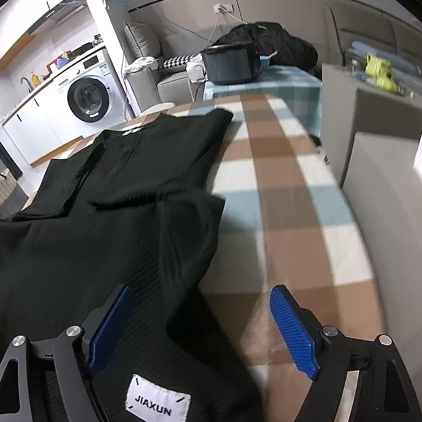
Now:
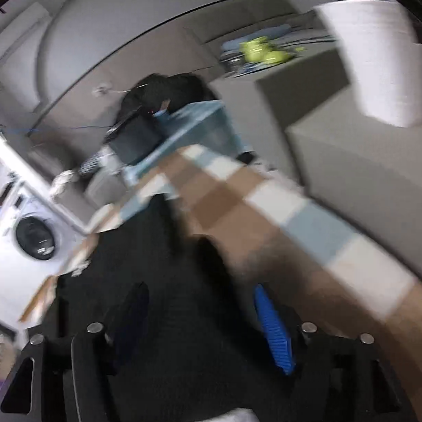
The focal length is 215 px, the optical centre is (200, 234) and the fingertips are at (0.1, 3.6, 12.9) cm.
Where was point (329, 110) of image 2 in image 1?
[394, 145]
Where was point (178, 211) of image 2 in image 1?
[236, 134]
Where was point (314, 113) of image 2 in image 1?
[379, 136]
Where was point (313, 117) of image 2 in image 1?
[379, 140]
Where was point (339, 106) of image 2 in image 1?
[402, 148]
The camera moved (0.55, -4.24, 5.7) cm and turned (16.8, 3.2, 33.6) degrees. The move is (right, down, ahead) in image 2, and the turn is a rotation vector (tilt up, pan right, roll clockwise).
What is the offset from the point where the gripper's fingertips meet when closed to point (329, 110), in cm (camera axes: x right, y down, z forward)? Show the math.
Match in image 1: (394, 145)
Lens distortion: too large to triangulate
Estimated depth ~ 18.5 cm
Right of the camera ~ 15.1 cm
Down from the camera ~ -14.5 cm
Offset = (right, down, depth) - fingertips = (15.1, -14.5, 18.5) - (0.1, 3.6, 12.9) = (15.0, -18.1, 5.6) cm
Is that point where the fingertips would close? no
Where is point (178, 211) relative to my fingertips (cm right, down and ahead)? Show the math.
Match in image 1: (236, 134)
Lens distortion: too large to triangulate
Estimated depth ~ 32.5 cm
Right of the camera = (x - centre x) * depth / focal length = (178 - 200) * 32.5 / 215 = -3.3 cm
Down from the camera = (y - centre y) * depth / focal length = (211 - 234) * 32.5 / 215 = -3.5 cm
Offset = (right, down, depth) - fingertips = (-3.3, -3.5, 32.5) - (0.1, 3.6, 12.9) = (-3.4, -7.1, 19.6) cm
Is that point where the fingertips would close? no
